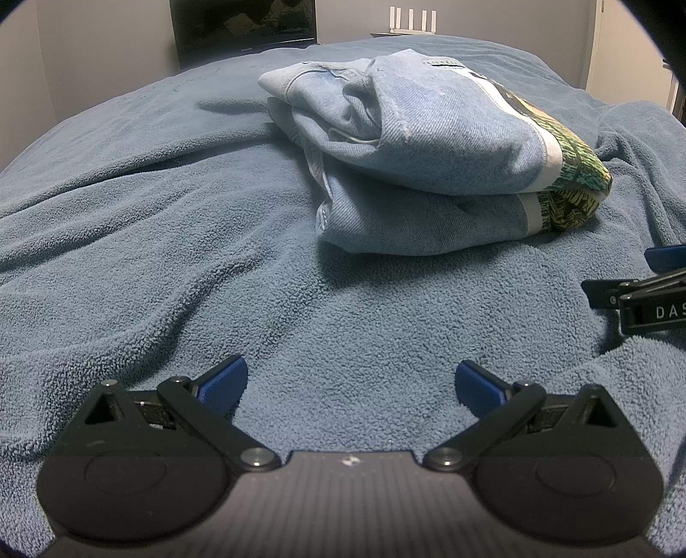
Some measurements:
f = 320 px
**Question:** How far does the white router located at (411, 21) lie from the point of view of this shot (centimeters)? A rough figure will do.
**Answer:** It's roughly 145 cm from the lens.

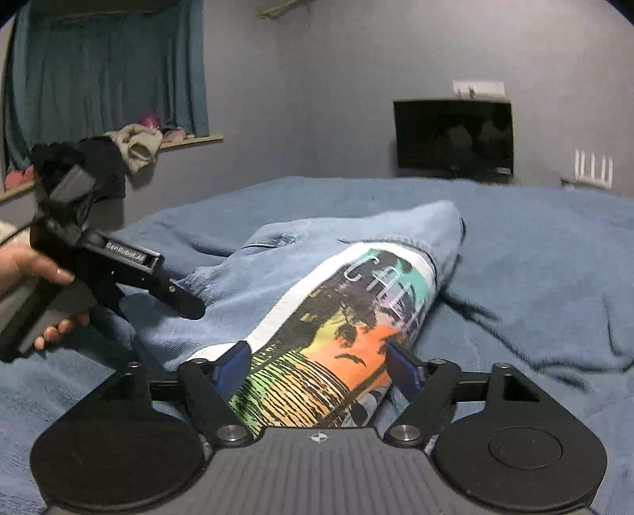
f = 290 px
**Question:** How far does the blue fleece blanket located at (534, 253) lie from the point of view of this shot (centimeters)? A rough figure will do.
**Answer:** It's roughly 41 cm from the lens.

